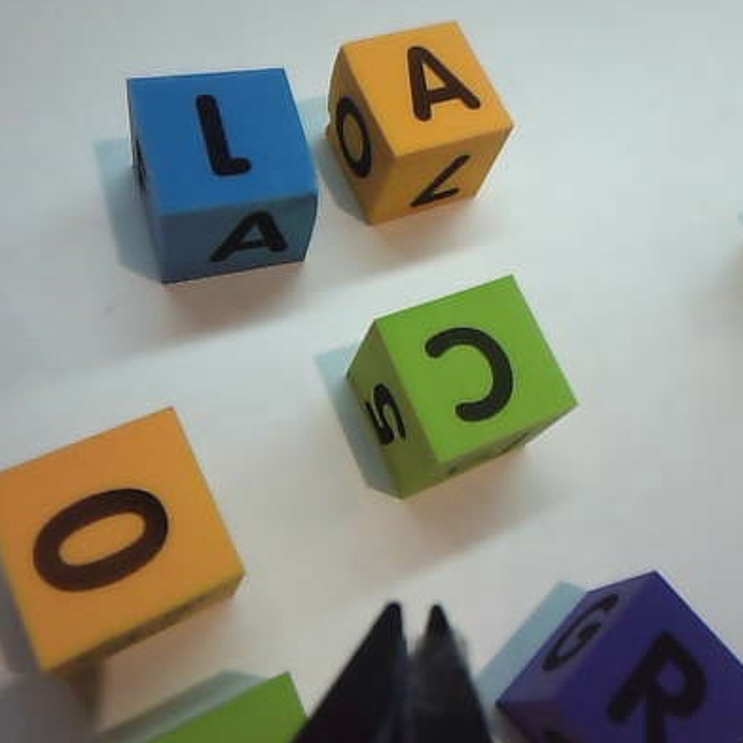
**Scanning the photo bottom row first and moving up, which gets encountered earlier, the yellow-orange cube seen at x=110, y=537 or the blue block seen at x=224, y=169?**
The yellow-orange cube.

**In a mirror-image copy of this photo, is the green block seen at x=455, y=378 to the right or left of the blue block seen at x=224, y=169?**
Left.

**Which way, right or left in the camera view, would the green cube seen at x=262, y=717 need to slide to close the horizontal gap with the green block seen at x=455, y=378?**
Right.

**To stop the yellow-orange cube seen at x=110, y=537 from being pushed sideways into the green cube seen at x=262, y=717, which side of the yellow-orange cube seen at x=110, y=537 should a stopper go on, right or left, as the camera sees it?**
Right.

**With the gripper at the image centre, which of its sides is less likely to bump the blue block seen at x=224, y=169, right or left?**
Right.

